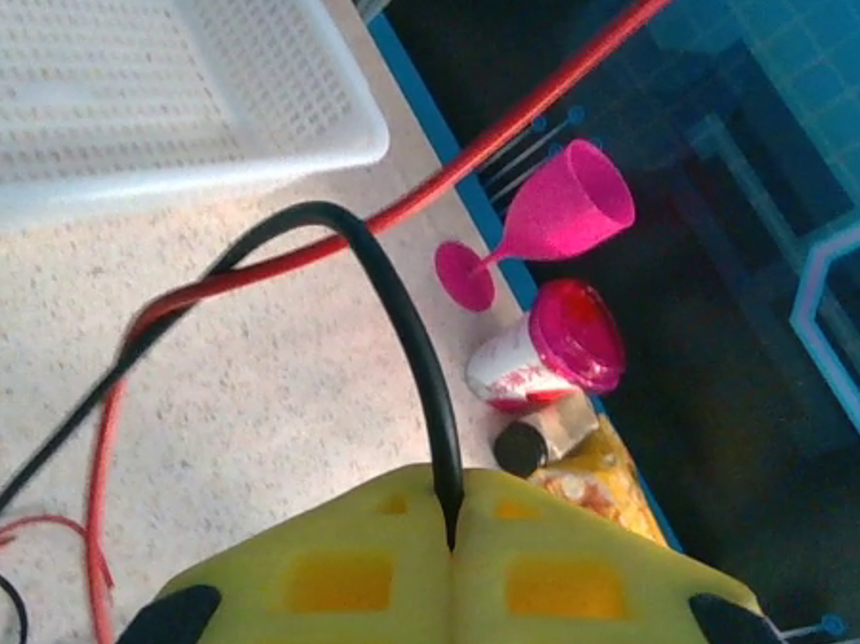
How far do you reckon the pink-lidded cup seen at (562,350) is from the white basket seen at (79,29) (mm)? 421
What's the overall length of the pink-lidded cup seen at (562,350) (mm)? 122
Tell me how far into the scene the pink-lidded cup seen at (562,350) sits, measured from the camera. Report lengths in mm. 557
